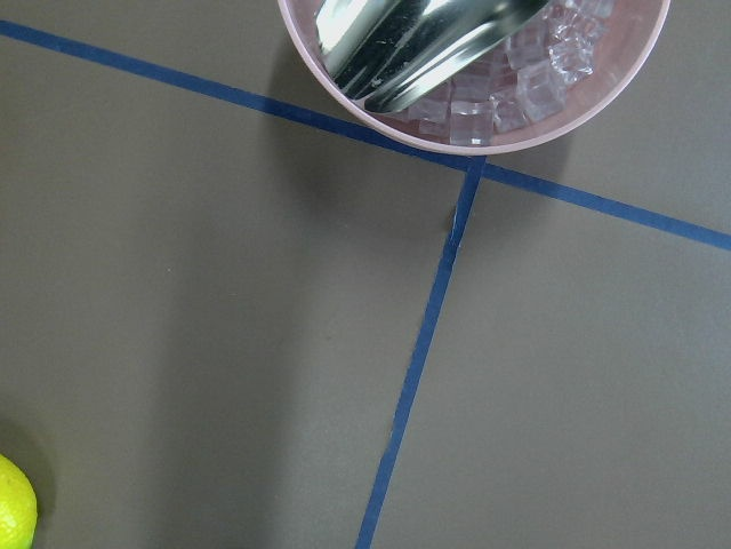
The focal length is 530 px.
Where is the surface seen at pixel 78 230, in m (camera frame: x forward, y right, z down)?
(0.359, -0.196, -0.029)

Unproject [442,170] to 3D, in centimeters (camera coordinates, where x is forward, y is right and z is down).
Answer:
(36.1, 5.2, -6.9)

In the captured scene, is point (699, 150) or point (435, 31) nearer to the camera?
point (435, 31)

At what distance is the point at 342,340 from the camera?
36.4 centimetres

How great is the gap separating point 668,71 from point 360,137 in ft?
0.708

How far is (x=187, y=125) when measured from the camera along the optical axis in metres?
0.357

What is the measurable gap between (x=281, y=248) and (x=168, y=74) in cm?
13.9

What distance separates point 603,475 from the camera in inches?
14.57

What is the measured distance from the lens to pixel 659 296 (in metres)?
0.366

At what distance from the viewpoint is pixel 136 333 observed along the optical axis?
36.2cm

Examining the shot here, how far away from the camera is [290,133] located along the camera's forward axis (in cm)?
35.8

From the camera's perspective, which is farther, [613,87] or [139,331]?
[139,331]

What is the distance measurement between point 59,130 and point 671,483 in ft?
1.599

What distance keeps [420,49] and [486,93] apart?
0.047m

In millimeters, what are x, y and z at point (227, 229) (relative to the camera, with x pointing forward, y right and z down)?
(360, -95, -30)

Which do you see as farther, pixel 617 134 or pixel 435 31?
pixel 617 134

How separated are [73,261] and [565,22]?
0.350m

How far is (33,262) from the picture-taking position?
0.359m

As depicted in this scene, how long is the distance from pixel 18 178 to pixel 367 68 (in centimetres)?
24.9

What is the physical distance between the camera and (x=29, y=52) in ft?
1.160

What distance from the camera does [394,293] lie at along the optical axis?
36.3 cm
